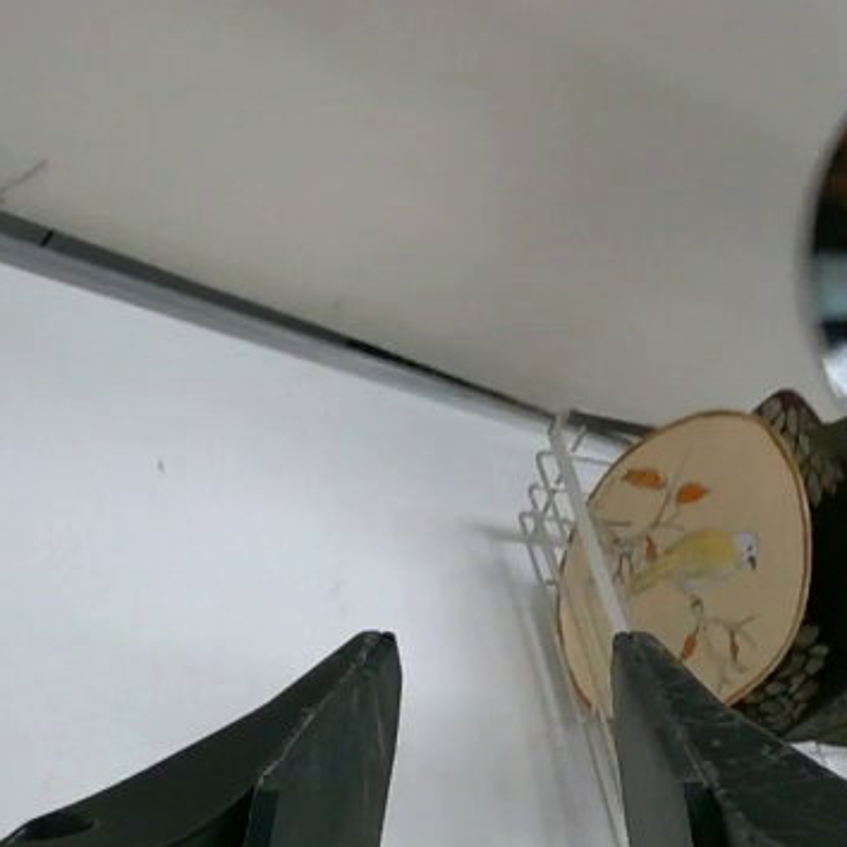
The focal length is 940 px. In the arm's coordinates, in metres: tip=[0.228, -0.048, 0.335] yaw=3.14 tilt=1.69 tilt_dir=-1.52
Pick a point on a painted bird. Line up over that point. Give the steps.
Painted bird: at (704, 556)
Spot straight below the gripper: below the picture
Error right in the picture ≈ 0.213 m
Error up in the picture ≈ 0.302 m
Picture right, in the arm's axes = (cos(yaw), sin(yaw)) = (cos(3.14), sin(3.14)) = (-1.000, 0.002)
Picture up, in the arm's axes = (-sin(yaw), cos(yaw)) = (-0.002, -1.000)
Move = error right * picture right + error up * picture up = 0.213 * (-1.000, 0.002) + 0.302 * (-0.002, -1.000) = (-0.214, -0.302) m
New position = tip + move = (0.228, -0.048) + (-0.214, -0.302) = (0.014, -0.350) m
Length of the move = sqrt((-0.214)^2 + (-0.302)^2) = 0.370 m
Lined up before the move (within 0.02 m)? 0.370 >= 0.02, so no
